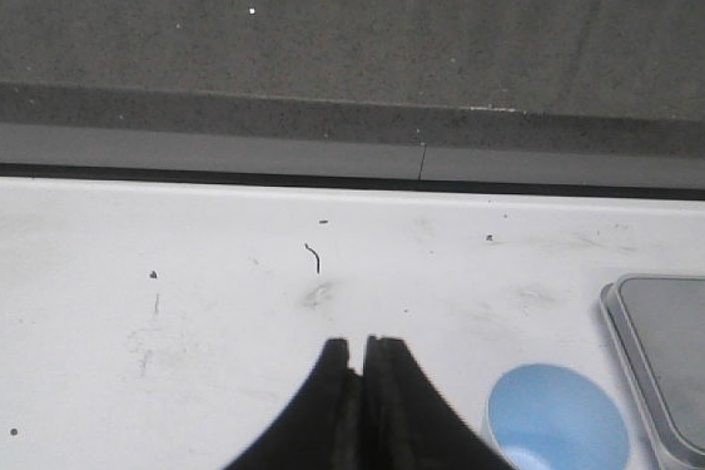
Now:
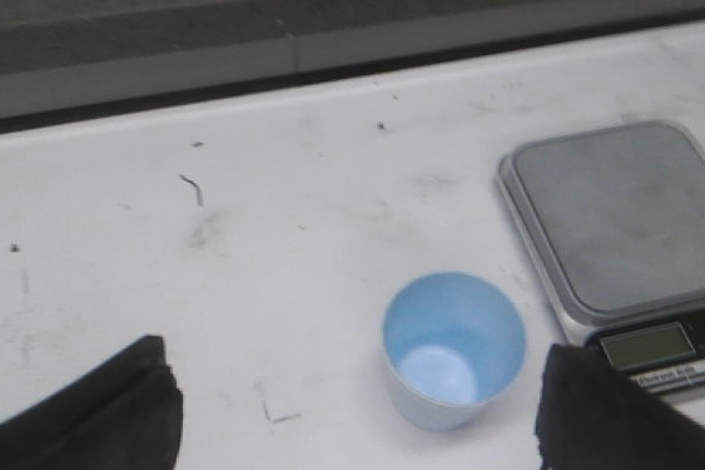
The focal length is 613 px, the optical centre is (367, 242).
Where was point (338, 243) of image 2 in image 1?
[439, 333]
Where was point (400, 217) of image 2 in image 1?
[500, 321]
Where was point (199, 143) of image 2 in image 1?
[325, 221]
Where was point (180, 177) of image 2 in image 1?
[305, 246]
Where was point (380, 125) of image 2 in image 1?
[488, 237]
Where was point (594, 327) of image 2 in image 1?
[691, 467]
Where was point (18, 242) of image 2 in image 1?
[157, 271]
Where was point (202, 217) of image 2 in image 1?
[318, 283]
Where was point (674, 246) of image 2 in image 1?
out of view
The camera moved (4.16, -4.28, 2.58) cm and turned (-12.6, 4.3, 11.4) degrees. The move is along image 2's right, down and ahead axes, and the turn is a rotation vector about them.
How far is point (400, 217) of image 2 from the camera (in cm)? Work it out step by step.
Same point in image 1: (500, 321)
Lens distortion: small
With the camera's turn undone = (500, 321) rotated by (12.6, -4.3, -11.4) degrees = (452, 163)
Shift in y = 163 − 217 = -54 px
Pixels from centre = 163 − 242 = -79 px
Depth = (focal length × move down − pixels from centre × move ahead) / shift = (613 × (-4.28) − (-79) × 2.58) / (-54) = (-2623.64 − (-203.82)) / (-54) = -2419.82 / (-54) = 44.8 cm
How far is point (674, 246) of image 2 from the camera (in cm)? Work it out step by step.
Same point in image 1: out of view, so can't triangulate
Depth ≈ 39.8 cm
